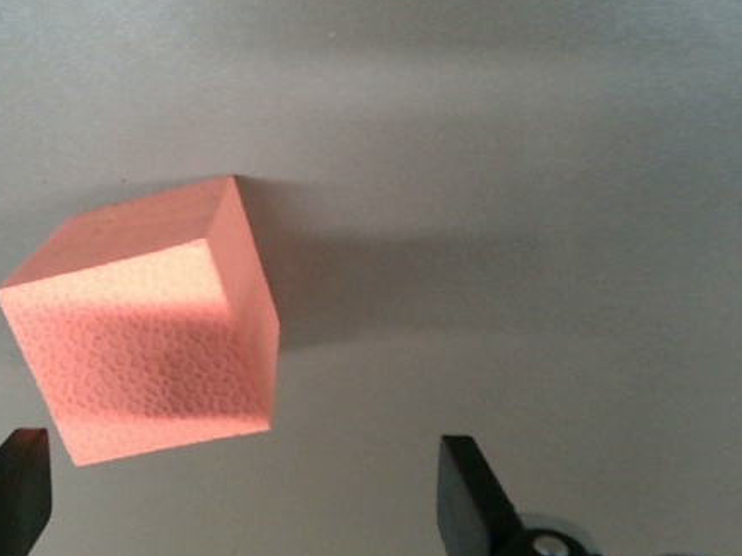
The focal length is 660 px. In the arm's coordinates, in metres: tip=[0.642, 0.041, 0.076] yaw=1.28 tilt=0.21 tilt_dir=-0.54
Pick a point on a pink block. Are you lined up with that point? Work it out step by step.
Pink block: at (142, 318)
Spot straight below the gripper: (254, 415)
Error right in the image ≈ -0.030 m
Error up in the image ≈ 0.030 m
Image right, in the arm's axes = (cos(yaw), sin(yaw)) = (cos(1.28), sin(1.28)) = (0.287, 0.958)
Image up, in the arm's axes = (-sin(yaw), cos(yaw)) = (-0.958, 0.287)
Move = error right × image right + error up × image up = -0.030 × (0.287, 0.958) + 0.030 × (-0.958, 0.287) = (-0.037, -0.020) m
Goal = tip + move = (0.642, 0.041) + (-0.037, -0.020) = (0.605, 0.021) m
Length of the move = √((-0.037)² + (-0.020)²) = 0.042 m
Lined up (within 0.02 m)? 0.042 ≥ 0.02, so no
